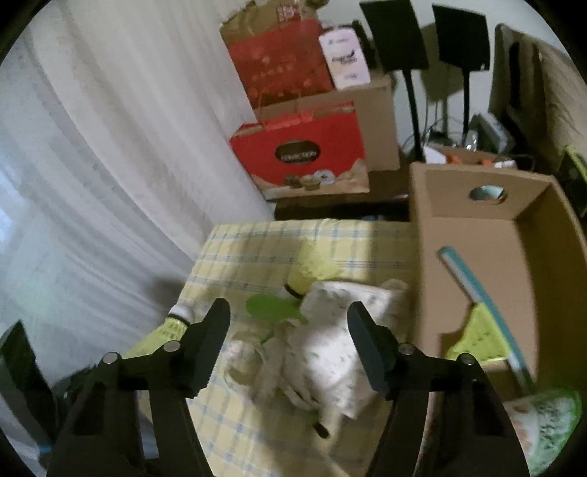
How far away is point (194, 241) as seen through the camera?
0.407m

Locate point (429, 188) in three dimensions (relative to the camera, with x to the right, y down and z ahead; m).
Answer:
(0.172, -0.067, 0.231)

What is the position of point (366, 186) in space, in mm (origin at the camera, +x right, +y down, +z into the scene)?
(212, -153, 574)

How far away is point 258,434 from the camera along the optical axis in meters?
0.188

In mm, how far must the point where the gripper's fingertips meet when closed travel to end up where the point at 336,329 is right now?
109

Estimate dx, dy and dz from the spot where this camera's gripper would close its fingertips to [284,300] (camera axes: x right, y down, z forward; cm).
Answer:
(-0.5, 3.6, 15.0)

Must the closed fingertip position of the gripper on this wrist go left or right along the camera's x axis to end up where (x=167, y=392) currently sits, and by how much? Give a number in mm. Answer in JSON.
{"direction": "left", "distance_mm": 37}

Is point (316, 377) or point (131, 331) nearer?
point (316, 377)

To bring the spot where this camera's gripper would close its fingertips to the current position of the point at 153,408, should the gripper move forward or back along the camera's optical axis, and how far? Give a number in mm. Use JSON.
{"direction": "back", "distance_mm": 88}

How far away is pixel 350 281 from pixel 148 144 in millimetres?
390

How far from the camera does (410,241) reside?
0.882 ft

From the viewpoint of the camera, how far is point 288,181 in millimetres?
622

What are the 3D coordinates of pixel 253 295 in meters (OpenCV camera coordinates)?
(-0.048, 0.073, 0.304)

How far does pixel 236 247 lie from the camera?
1.243 feet

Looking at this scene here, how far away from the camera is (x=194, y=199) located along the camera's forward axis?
42.3 cm

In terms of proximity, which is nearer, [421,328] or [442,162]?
[421,328]

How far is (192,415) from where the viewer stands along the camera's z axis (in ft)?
0.729

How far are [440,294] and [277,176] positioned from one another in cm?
51.7

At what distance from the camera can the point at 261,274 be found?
1.067 feet

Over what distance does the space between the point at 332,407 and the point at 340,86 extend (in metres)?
0.651

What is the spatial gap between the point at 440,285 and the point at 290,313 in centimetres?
18.1

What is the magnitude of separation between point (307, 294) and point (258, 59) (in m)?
0.555

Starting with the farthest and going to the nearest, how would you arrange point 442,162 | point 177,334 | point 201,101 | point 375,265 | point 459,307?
point 442,162 → point 201,101 → point 375,265 → point 459,307 → point 177,334

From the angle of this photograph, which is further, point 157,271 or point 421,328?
point 157,271

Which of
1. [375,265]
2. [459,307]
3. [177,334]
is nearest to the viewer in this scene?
[177,334]

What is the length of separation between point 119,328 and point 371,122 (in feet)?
2.648

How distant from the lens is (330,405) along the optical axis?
0.605ft
